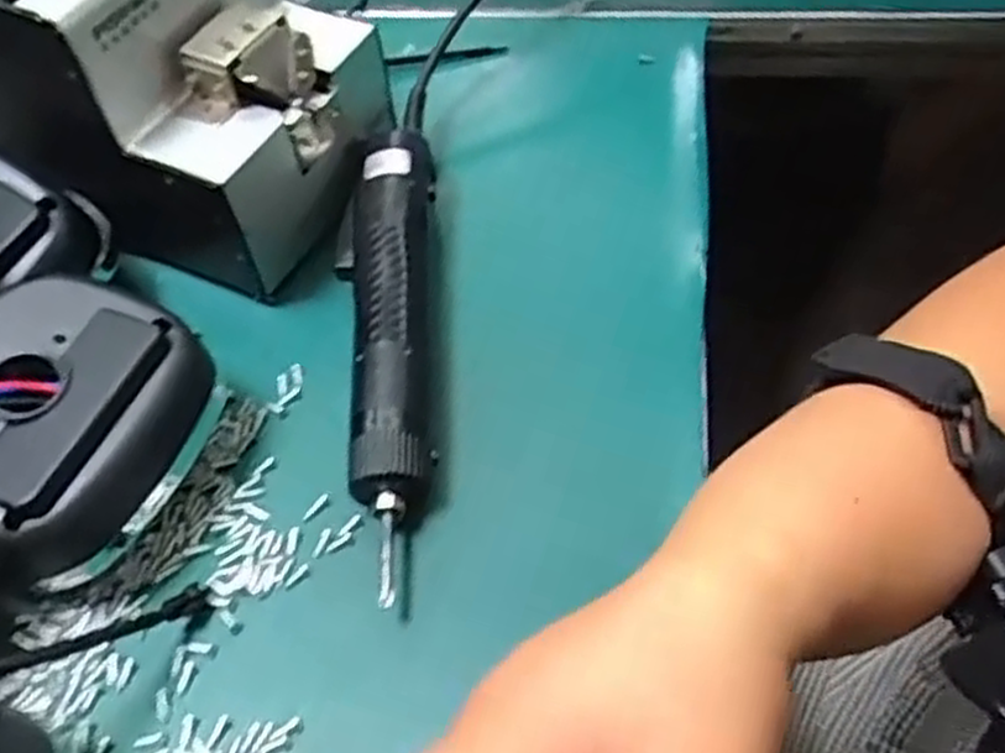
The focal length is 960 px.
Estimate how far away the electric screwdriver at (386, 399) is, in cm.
42.5
